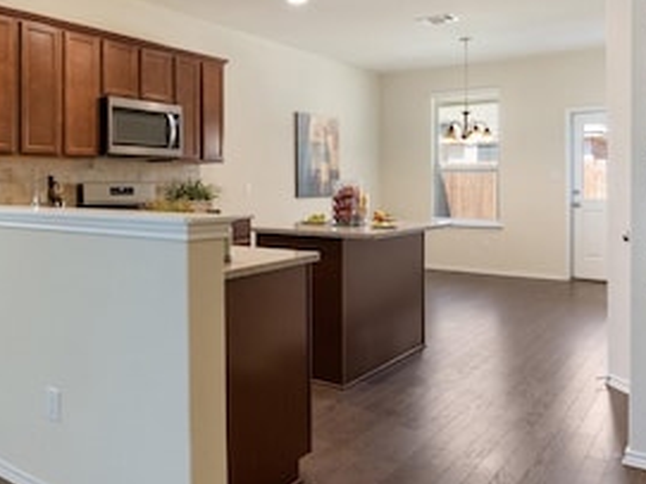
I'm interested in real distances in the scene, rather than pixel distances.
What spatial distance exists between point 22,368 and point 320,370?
6.32 feet

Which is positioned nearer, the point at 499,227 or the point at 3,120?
the point at 3,120

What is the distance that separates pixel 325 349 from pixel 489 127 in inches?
217

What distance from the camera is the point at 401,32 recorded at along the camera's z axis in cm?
656

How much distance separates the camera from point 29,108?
12.9 feet

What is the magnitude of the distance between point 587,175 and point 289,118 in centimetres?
365

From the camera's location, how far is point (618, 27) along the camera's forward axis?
3814mm

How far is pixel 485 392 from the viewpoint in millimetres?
3868

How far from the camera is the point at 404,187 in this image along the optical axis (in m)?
9.08

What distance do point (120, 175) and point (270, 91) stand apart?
93.8 inches

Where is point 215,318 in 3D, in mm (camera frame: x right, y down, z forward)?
(-358, 236, 2013)

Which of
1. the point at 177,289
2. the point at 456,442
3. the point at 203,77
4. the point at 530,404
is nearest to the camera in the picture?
the point at 177,289

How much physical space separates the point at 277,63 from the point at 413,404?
4482 millimetres

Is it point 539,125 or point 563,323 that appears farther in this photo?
point 539,125

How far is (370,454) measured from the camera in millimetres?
2979

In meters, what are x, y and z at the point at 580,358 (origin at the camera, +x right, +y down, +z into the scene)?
(1.67, 0.75, 4.69)

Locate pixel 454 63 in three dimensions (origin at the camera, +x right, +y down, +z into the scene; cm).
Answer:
(164, -238, 840)

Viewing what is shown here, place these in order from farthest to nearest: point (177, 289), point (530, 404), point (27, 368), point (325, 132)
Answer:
point (325, 132)
point (530, 404)
point (27, 368)
point (177, 289)

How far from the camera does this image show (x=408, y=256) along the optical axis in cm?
456

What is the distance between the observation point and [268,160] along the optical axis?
22.5 ft

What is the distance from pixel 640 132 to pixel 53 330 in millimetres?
2521

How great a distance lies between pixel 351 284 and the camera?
12.7ft
